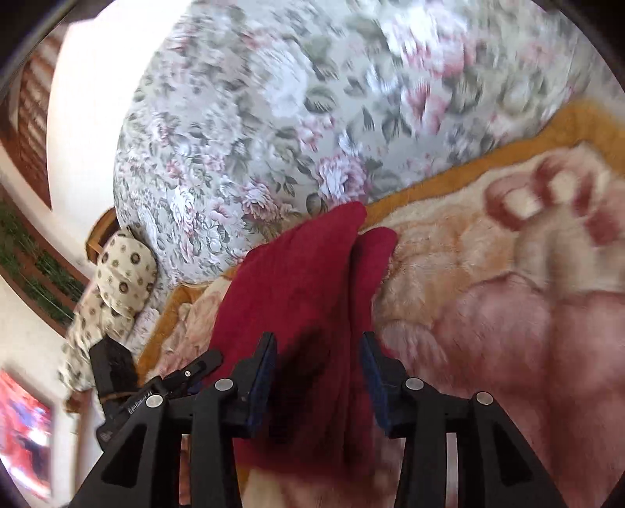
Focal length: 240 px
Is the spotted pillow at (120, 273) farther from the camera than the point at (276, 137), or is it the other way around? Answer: The spotted pillow at (120, 273).
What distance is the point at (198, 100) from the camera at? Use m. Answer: Approximately 0.327 m.
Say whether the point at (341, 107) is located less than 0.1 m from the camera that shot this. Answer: No.
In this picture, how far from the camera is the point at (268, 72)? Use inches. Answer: Approximately 10.5 in.
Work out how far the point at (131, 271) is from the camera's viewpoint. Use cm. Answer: Approximately 57.0 cm.
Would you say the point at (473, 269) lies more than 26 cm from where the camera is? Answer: No.
